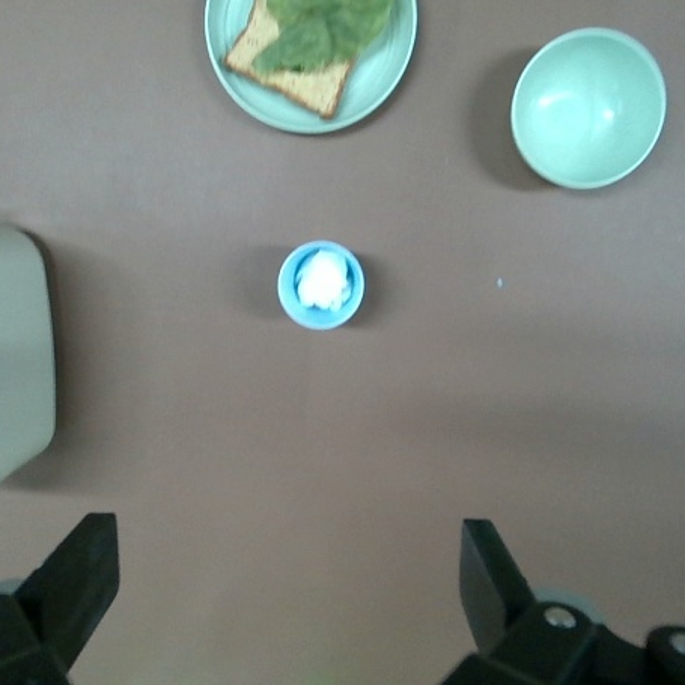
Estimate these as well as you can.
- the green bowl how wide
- 13.4 centimeters
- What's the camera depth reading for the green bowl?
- 55.3 centimeters
